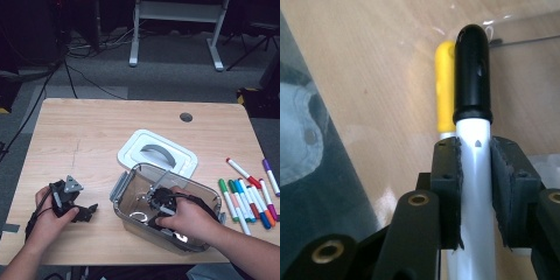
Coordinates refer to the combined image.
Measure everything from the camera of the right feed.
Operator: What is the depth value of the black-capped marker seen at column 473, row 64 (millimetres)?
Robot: 99
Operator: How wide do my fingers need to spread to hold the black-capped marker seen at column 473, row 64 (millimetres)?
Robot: 14
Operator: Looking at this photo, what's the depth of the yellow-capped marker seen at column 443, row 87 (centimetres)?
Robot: 13.1
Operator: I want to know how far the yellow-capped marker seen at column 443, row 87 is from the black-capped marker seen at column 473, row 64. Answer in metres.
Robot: 0.034
